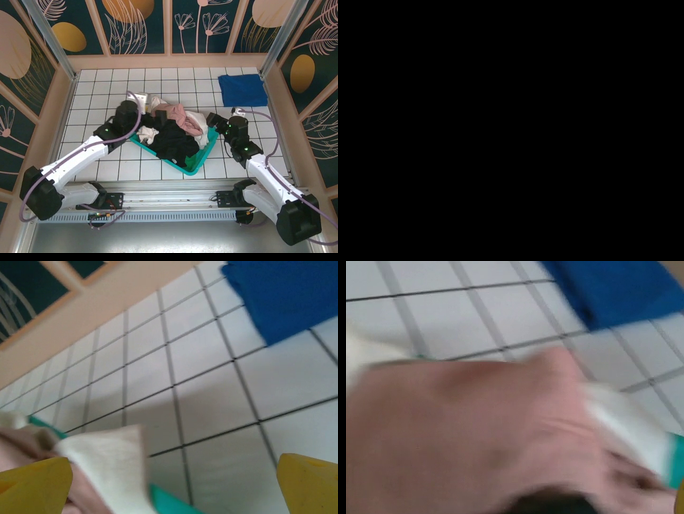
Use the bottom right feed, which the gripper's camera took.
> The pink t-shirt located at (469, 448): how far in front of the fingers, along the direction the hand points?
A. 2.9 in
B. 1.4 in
A. 2.9 in
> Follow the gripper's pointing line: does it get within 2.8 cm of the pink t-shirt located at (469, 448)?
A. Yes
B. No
B. No
